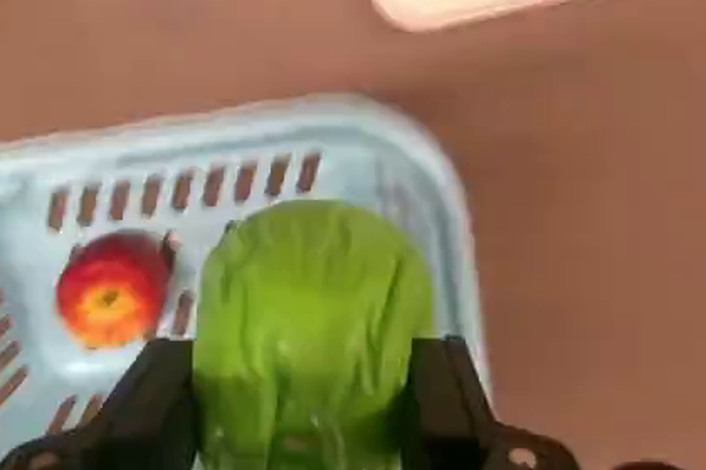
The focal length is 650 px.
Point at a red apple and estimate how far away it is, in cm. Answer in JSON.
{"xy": [111, 287], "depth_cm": 39.6}
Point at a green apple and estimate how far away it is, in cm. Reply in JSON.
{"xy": [308, 338], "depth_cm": 12.3}
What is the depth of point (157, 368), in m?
0.126
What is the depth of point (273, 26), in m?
0.417
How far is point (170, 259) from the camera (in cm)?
45.3
